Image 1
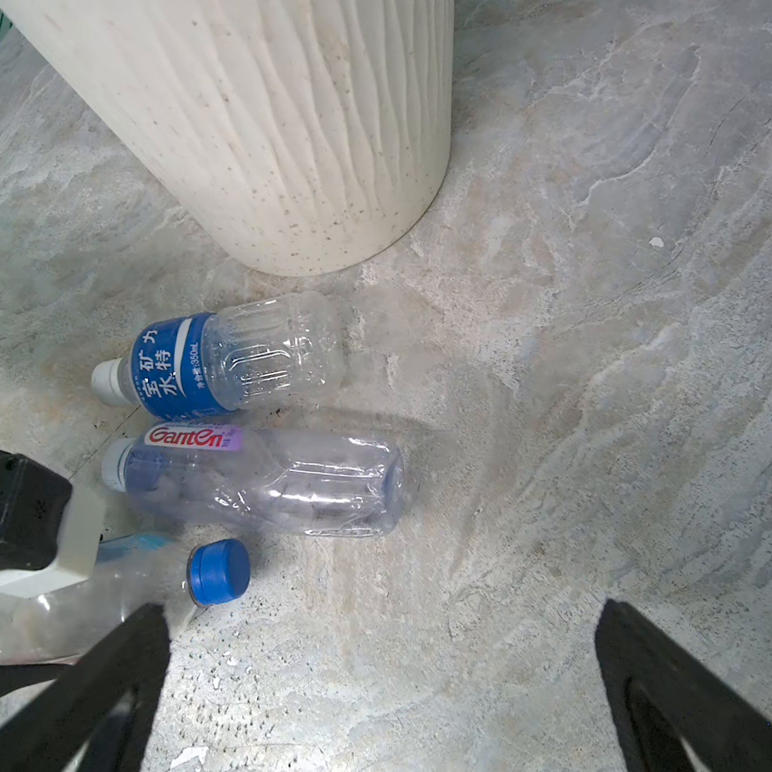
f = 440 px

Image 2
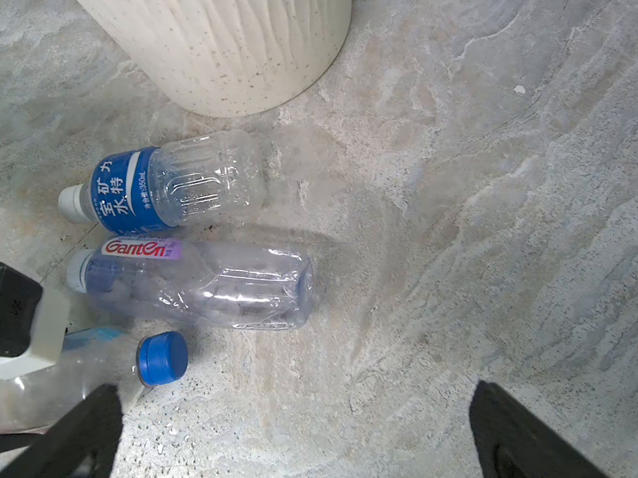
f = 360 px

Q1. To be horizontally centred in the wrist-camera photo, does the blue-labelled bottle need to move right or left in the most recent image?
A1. Right

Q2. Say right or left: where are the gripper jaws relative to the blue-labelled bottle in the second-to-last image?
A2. Right

